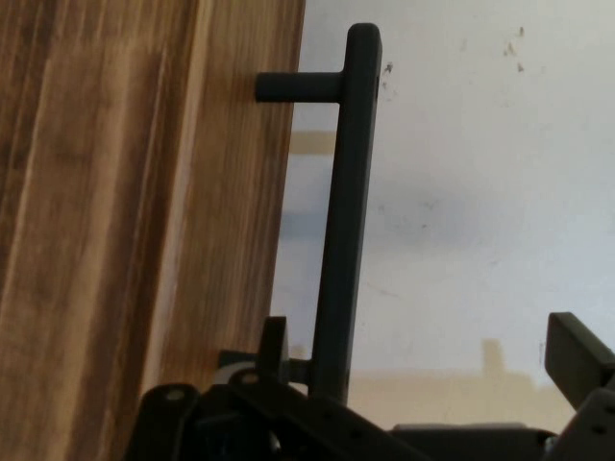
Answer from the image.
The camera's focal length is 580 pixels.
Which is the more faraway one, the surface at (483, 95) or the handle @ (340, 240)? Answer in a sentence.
Of the surface at (483, 95) and the handle @ (340, 240), the one sitting further away is the surface at (483, 95).
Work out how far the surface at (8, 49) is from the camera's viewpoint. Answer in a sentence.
The estimated depth of the surface at (8, 49) from the camera is 22.1 centimetres.
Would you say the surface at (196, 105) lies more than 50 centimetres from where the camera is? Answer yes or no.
No.
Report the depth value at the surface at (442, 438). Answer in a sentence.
The surface at (442, 438) has a depth from the camera of 10.9 centimetres.
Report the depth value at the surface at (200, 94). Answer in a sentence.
The estimated depth of the surface at (200, 94) from the camera is 21.7 centimetres.
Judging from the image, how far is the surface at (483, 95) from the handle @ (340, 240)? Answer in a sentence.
A string stretched from the surface at (483, 95) to the handle @ (340, 240) would measure 12.9 centimetres.
